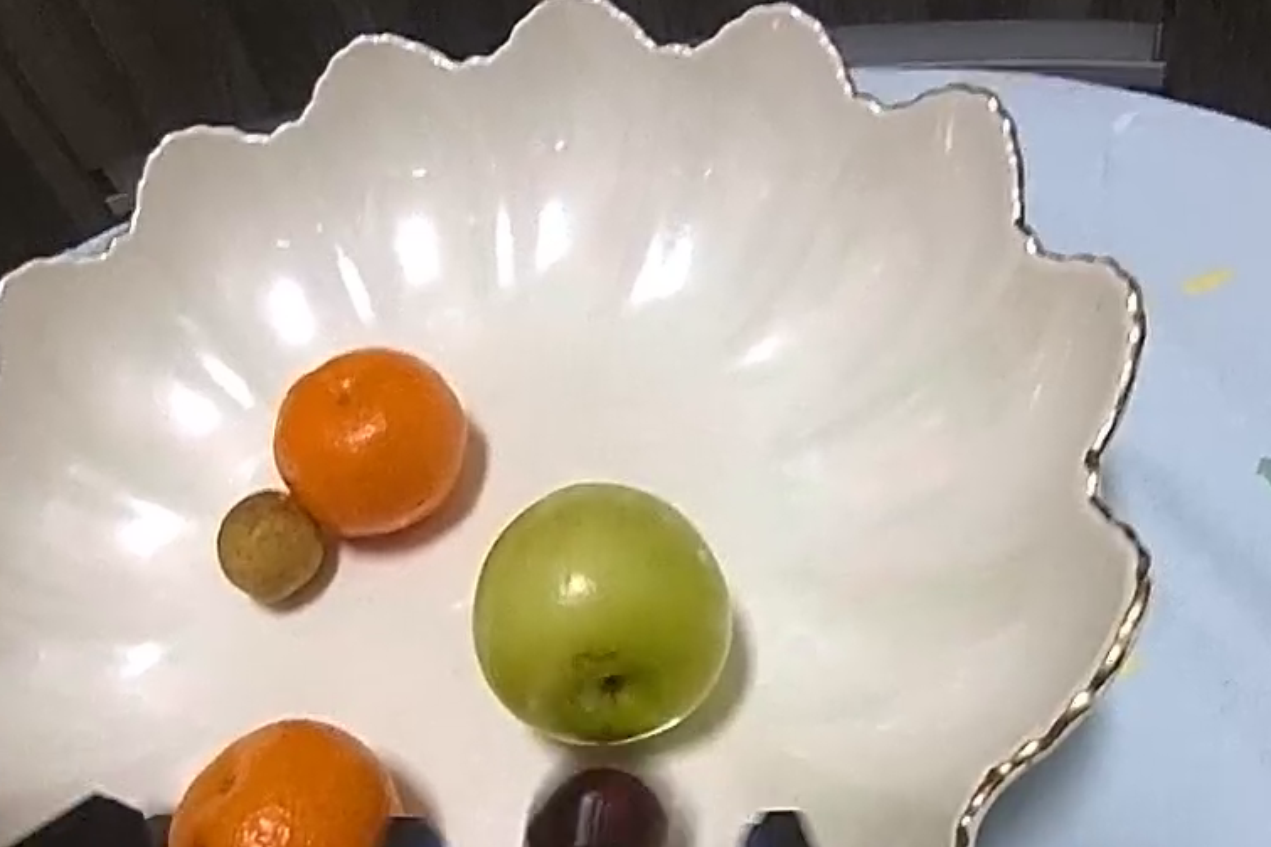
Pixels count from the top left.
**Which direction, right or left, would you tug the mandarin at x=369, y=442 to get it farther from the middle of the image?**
left

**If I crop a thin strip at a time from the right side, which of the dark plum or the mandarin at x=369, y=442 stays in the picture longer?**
the mandarin

